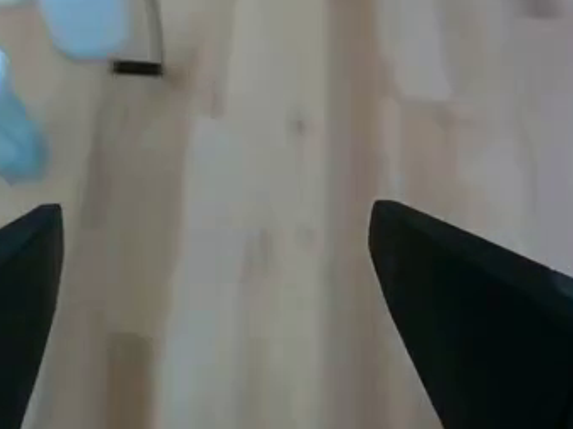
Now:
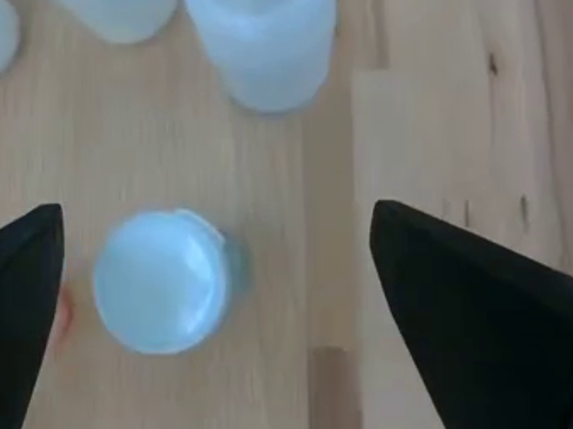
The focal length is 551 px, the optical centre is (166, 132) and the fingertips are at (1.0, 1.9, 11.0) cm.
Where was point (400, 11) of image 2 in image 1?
[237, 78]
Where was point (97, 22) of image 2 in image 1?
out of view
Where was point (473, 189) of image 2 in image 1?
[274, 217]
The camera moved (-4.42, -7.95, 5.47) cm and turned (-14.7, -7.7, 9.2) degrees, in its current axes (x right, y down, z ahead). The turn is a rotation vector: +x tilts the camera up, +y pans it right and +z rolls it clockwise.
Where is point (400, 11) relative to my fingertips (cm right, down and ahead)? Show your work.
In image 1: (237, 78)
Lens distortion: small
Corrected for the turn = (237, 78) rotated by (14.7, 7.7, -9.2) degrees = (299, -93)
Parallax in y = -93 - 11 = -104 px
Pixels from centre = -93 - 132 = -225 px
Depth = (focal length * move down - pixels from centre * move ahead) / parallax = (551 * (-7.95) - (-225) * 5.47) / (-104) = (-4380.45 - (-1230.75)) / (-104) = -3149.7 / (-104) = 30.3 cm
Right of the camera: about 13.0 cm
Down from the camera: about -6.8 cm
Offset = (right, down, depth) - fingertips = (13.0, -6.8, 30.3) - (1.0, 1.9, 11.0) = (12.0, -8.7, 19.3) cm
Between the fingers? no
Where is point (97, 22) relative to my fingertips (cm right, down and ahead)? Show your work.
In image 1: out of view, so can't triangulate
Depth: about 16.3 cm
Right of the camera = (x - centre x) * depth / focal length = (97 - 166) * 16.3 / 551 = -2.0 cm
Down from the camera = (y - centre y) * depth / focal length = (22 - 132) * 16.3 / 551 = -3.3 cm
Offset = (right, down, depth) - fingertips = (-2.0, -3.3, 16.3) - (1.0, 1.9, 11.0) = (-3.0, -5.2, 5.3) cm
Between the fingers? no
